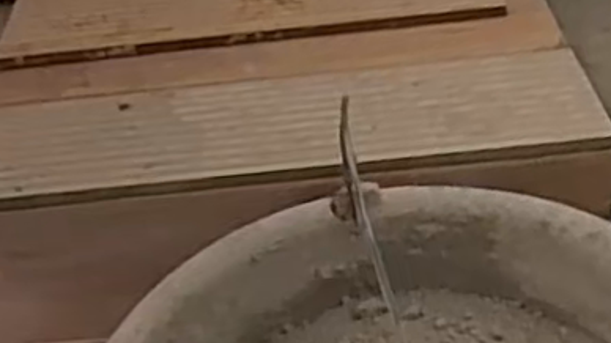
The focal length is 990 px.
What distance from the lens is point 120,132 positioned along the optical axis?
22.74 inches

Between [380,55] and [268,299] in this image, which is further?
[380,55]

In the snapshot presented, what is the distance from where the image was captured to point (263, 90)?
1.977 ft

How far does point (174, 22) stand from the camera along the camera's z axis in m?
0.67

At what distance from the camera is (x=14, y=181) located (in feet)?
1.77

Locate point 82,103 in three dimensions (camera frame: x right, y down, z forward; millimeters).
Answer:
(-136, -42, 608)

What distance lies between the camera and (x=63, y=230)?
548mm

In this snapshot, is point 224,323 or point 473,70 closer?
point 224,323

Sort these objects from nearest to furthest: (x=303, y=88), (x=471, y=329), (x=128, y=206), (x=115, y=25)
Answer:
(x=471, y=329), (x=128, y=206), (x=303, y=88), (x=115, y=25)

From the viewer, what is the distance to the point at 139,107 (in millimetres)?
599

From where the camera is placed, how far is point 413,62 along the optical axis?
608 millimetres

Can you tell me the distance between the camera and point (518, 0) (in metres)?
0.65

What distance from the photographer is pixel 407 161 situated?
522 mm

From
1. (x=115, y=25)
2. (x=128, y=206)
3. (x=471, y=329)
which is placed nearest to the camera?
(x=471, y=329)

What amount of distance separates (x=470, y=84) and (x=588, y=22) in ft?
0.50

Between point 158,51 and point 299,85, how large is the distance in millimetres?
106

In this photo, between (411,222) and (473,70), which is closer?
(411,222)

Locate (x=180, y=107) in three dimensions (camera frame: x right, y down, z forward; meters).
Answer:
(-0.075, -0.038, 0.595)

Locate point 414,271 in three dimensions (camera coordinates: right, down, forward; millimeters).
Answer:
(58, 53, 519)

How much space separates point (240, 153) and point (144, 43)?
14.9 cm

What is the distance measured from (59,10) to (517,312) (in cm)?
38.8

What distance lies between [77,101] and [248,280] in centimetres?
18.7

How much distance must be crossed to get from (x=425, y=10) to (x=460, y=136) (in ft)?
0.47
